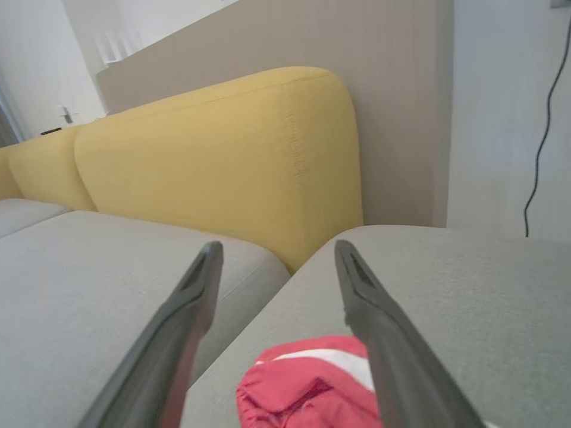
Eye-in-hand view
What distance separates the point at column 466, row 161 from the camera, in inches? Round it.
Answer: 35 in
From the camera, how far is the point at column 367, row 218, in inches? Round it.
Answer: 34 in
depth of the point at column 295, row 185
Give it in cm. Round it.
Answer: 60 cm
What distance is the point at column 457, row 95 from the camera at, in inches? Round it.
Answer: 33 in
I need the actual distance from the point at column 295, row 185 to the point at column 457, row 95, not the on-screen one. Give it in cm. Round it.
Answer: 60 cm
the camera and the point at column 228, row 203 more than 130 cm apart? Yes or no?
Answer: no
